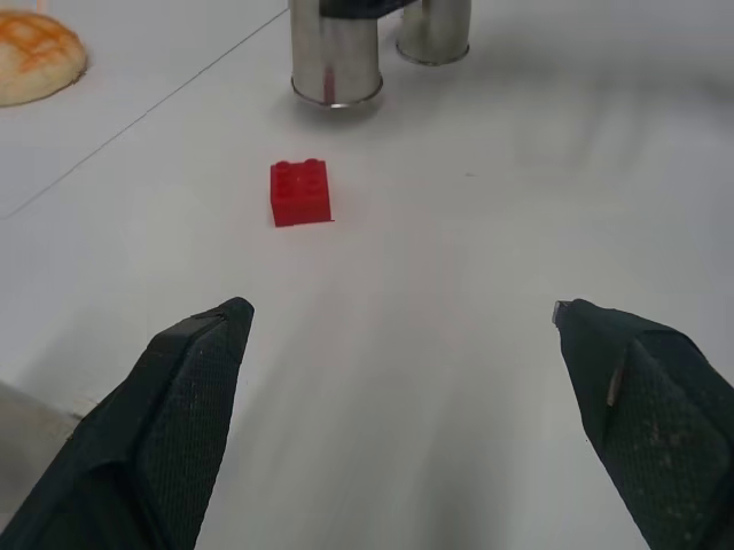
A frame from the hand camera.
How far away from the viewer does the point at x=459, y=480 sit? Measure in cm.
16.3 cm
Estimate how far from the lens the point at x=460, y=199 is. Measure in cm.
25.0 cm
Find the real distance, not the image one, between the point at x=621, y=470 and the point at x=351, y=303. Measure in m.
0.146 m
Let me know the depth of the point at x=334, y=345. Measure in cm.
19.8 cm
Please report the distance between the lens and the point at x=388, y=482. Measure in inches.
6.4 in
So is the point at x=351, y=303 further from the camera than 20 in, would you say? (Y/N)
N
